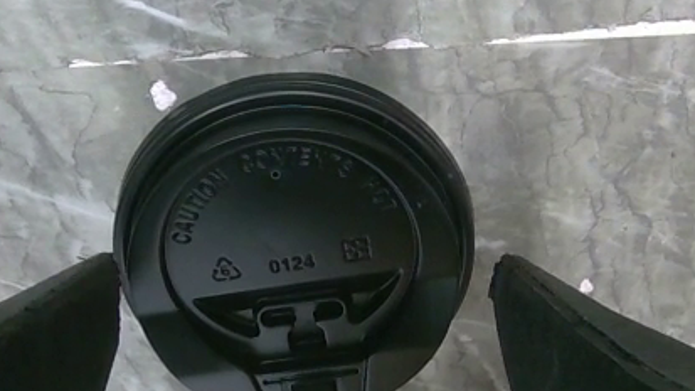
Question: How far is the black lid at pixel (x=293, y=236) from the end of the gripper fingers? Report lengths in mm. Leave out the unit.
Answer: 7

